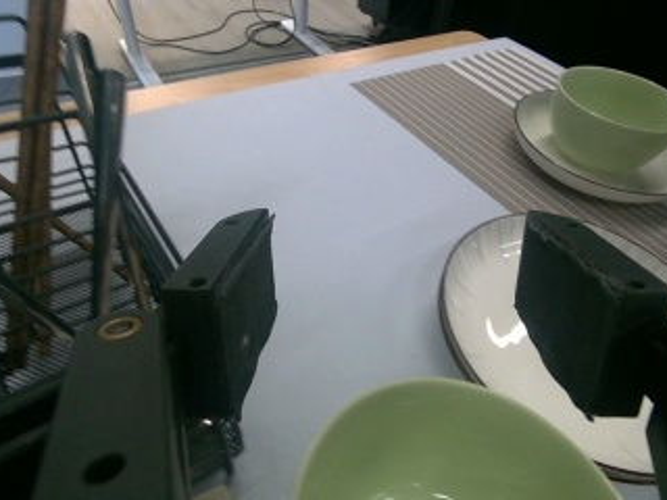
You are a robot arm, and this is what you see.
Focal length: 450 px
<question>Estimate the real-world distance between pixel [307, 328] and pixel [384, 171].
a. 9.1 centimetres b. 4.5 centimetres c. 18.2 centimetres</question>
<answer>c. 18.2 centimetres</answer>
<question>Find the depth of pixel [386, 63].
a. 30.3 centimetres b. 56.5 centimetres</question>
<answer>b. 56.5 centimetres</answer>
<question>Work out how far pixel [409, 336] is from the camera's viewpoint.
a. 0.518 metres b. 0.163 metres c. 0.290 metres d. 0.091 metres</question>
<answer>c. 0.290 metres</answer>
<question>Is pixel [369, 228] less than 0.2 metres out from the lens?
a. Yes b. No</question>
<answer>b. No</answer>
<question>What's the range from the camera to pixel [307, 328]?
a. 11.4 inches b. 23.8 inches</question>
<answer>a. 11.4 inches</answer>
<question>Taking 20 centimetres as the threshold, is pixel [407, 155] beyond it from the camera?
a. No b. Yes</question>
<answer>b. Yes</answer>
